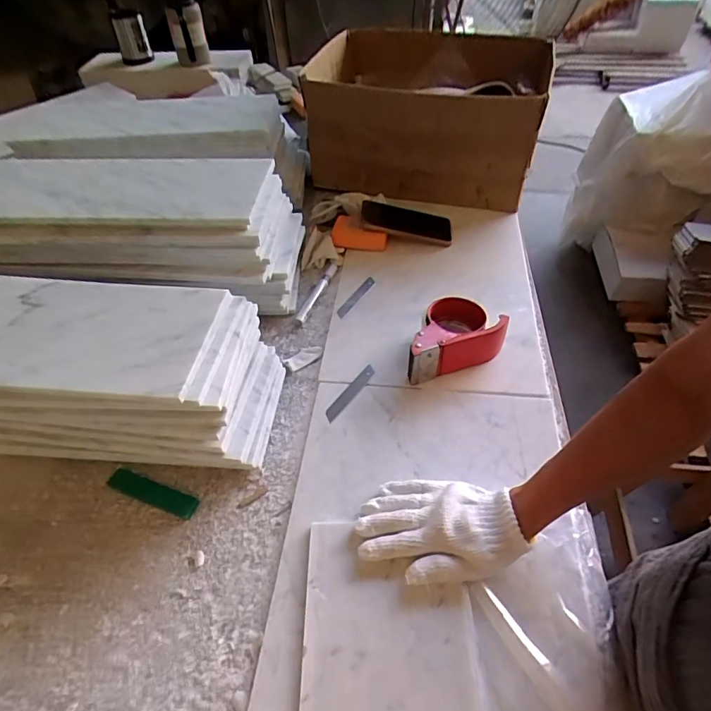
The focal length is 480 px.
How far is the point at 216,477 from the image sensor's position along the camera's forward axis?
1.898 ft

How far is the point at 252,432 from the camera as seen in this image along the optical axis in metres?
0.544

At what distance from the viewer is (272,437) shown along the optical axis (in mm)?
610

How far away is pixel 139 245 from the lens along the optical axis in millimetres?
628

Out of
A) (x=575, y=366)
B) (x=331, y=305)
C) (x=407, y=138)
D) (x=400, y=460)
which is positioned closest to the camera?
(x=400, y=460)

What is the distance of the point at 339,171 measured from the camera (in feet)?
3.037

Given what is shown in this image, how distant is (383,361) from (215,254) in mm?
263

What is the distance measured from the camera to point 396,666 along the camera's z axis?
1.387 ft

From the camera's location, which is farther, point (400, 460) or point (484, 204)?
point (484, 204)

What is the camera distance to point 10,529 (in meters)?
0.551

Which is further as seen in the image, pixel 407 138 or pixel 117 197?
pixel 407 138

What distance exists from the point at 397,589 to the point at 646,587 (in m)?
0.217

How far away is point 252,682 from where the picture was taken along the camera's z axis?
0.437m

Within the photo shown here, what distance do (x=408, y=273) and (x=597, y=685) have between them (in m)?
0.570

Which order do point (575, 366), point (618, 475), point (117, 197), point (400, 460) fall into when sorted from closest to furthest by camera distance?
point (618, 475), point (400, 460), point (117, 197), point (575, 366)

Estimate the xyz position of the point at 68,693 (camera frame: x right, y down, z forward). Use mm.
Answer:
(-262, 309, 441)

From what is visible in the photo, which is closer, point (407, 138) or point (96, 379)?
point (96, 379)

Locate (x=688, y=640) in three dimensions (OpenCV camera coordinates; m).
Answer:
(0.232, 0.199, 0.334)

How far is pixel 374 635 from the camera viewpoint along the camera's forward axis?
0.440 m

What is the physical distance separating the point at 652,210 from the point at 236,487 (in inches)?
65.06

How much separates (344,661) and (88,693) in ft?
0.779

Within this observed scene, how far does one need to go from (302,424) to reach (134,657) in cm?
29.2

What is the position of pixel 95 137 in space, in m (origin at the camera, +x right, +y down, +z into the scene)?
(-0.495, -0.416, 0.924)
